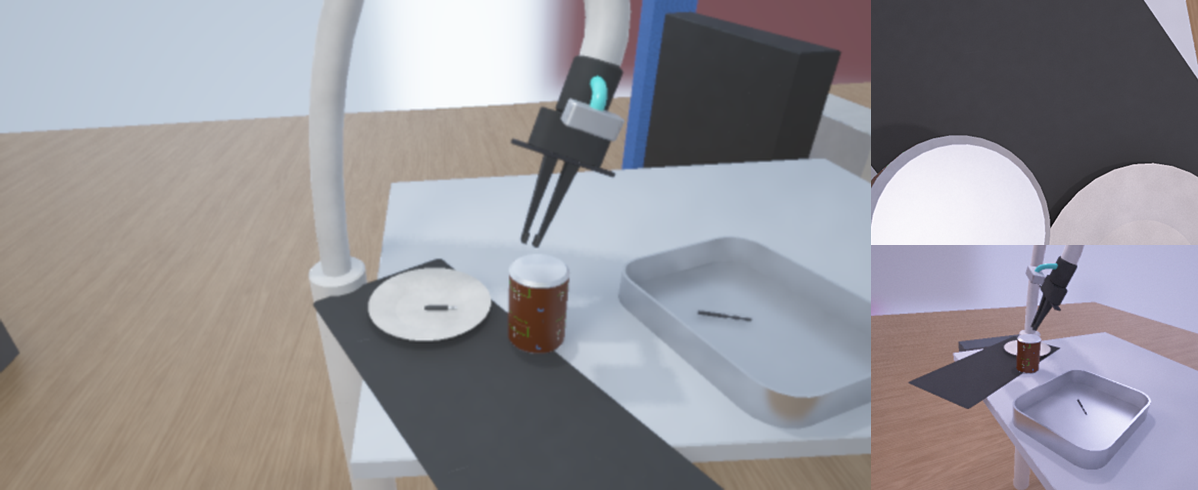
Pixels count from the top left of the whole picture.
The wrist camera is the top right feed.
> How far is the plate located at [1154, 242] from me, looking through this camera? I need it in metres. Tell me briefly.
The depth of the plate located at [1154, 242] is 0.325m.
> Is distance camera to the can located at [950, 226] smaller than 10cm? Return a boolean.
false
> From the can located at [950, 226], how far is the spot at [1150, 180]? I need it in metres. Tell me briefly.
The spot at [1150, 180] lies at a distance from the can located at [950, 226] of about 0.185m.
